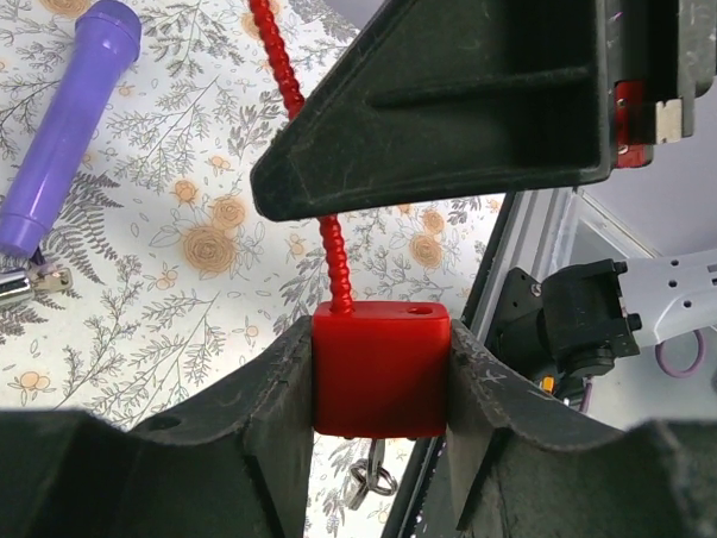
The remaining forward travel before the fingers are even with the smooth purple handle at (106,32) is 322 mm.
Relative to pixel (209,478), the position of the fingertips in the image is higher.
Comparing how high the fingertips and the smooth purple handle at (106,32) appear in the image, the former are lower.
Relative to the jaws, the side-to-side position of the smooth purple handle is 224 mm to the left.
